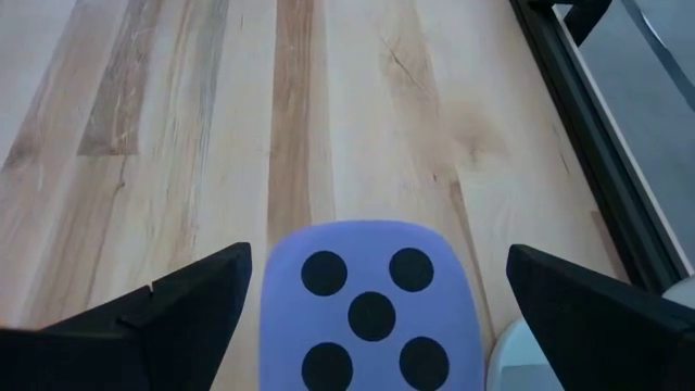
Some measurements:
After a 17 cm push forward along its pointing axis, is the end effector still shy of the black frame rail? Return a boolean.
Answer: false
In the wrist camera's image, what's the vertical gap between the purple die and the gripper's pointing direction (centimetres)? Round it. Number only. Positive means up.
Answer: -3
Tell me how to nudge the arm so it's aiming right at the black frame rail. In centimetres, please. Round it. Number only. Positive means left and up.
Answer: (-17, -5)
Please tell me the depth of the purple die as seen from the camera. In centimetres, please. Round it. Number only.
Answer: 12
